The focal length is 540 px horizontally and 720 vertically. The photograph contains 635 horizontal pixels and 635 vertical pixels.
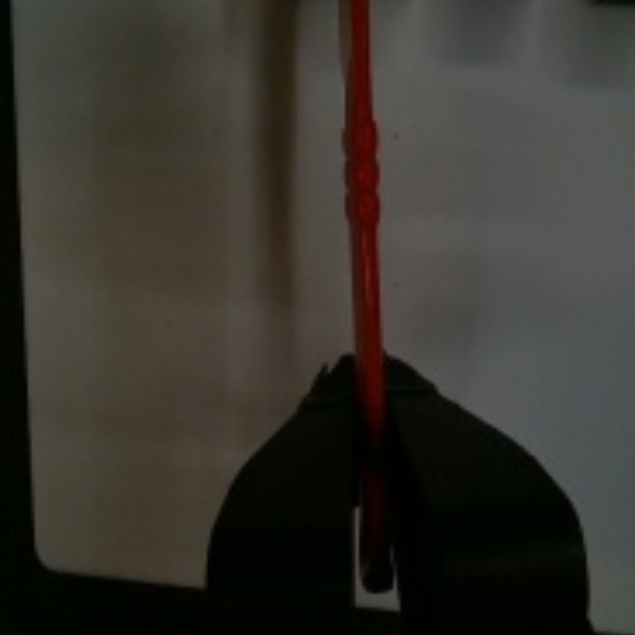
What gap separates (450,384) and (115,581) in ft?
0.436

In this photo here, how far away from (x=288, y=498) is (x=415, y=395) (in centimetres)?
3.8

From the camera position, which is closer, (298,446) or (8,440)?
(298,446)

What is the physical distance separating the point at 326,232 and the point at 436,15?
0.060m

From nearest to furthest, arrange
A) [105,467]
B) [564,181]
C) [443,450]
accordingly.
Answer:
[443,450] → [564,181] → [105,467]

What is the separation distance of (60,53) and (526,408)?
0.571 feet

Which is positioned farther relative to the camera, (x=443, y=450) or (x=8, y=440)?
(x=8, y=440)

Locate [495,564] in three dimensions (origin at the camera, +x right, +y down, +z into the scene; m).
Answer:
(0.024, 0.025, 0.070)

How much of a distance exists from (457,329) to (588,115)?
6.4 cm

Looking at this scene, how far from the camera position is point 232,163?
174mm

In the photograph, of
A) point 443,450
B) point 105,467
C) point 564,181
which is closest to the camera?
point 443,450

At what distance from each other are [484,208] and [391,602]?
10.8cm

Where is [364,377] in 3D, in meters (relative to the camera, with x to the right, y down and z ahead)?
(0.009, 0.009, 0.105)

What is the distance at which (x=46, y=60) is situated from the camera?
175 millimetres

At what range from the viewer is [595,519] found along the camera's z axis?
0.589 ft

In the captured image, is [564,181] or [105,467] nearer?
[564,181]

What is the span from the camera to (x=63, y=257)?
18.4 cm

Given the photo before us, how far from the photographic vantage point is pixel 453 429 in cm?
9.4

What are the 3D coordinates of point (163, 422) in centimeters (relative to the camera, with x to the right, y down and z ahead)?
(-5.3, 2.7, 19.0)

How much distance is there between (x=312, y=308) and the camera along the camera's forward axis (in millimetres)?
178

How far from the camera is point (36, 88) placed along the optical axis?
177mm

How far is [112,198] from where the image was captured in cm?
18.0

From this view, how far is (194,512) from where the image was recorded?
19.3 centimetres
